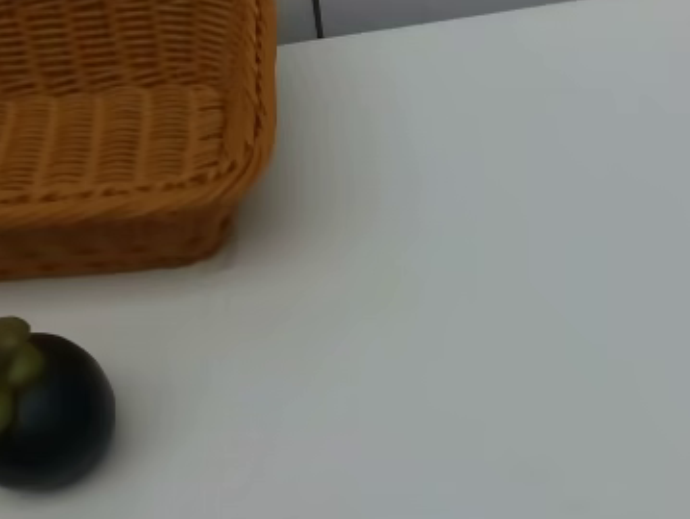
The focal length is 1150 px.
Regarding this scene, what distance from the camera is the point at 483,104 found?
2.111 ft

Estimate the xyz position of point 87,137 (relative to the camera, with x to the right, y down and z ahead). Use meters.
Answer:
(-0.140, -0.066, 0.640)

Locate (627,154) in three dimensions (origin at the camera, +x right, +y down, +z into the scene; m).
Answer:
(0.145, -0.054, 0.600)

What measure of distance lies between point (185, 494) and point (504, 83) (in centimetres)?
31.2

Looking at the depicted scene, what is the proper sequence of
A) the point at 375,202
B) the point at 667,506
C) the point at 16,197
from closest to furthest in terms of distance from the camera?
the point at 667,506 < the point at 16,197 < the point at 375,202

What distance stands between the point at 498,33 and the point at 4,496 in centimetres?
39.4

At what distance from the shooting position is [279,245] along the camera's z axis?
0.574 metres

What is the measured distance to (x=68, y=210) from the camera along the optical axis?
0.501 meters

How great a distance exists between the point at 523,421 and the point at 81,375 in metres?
0.181

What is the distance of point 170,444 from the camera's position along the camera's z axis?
0.487 m

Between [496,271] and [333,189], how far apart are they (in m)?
0.105

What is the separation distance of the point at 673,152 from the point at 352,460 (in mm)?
249

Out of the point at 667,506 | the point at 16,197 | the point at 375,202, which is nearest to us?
the point at 667,506

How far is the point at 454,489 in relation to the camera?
45.5 cm

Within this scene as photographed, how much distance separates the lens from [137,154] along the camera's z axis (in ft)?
2.046

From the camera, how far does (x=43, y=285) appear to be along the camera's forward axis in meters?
0.568

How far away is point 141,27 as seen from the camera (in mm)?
652

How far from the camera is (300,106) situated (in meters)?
0.659

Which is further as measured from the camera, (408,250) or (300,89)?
(300,89)

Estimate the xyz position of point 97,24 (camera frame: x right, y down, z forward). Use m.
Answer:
(-0.136, -0.128, 0.649)

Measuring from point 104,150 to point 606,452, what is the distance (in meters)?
0.318

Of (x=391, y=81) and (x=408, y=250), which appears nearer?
(x=408, y=250)

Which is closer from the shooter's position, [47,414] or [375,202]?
[47,414]
